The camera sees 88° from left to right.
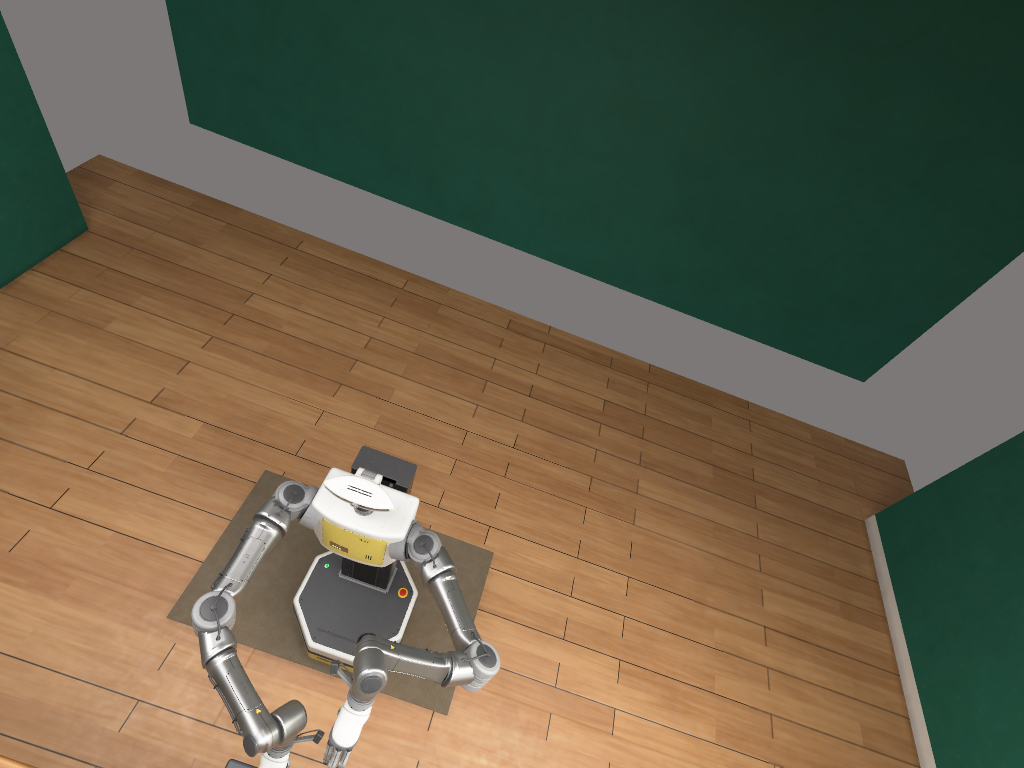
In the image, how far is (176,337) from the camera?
3.458 meters

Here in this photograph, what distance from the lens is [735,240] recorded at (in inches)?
174.83

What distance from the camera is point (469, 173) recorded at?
458.9 cm

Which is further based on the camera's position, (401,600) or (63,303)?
(63,303)

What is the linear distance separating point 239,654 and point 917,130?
5.099 metres

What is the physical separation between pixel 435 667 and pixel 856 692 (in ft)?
10.098

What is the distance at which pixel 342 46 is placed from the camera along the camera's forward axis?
4095mm

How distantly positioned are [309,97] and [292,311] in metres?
1.968

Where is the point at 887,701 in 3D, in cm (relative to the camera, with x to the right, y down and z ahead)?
(224.2, 189.6, 318.2)

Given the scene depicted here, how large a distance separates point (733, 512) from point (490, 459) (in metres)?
1.770

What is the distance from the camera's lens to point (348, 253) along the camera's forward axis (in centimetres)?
437.7

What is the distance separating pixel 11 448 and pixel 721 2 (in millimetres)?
4824

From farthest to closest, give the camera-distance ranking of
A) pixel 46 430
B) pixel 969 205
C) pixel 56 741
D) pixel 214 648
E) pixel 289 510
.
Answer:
1. pixel 969 205
2. pixel 46 430
3. pixel 56 741
4. pixel 289 510
5. pixel 214 648

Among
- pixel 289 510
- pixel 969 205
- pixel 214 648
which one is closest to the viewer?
pixel 214 648

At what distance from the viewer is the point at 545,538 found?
10.691ft

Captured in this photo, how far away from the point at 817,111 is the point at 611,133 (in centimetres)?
139.7

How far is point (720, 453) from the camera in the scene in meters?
4.077

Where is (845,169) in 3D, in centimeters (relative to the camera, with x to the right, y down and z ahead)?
(241.5, -155.3, 385.9)

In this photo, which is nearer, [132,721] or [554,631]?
[132,721]

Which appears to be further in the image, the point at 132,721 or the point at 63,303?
the point at 63,303

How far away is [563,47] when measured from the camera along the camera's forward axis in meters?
3.740

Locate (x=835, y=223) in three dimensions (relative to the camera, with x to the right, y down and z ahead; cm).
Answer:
(251.7, -124.9, 414.7)

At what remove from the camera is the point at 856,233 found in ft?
13.656
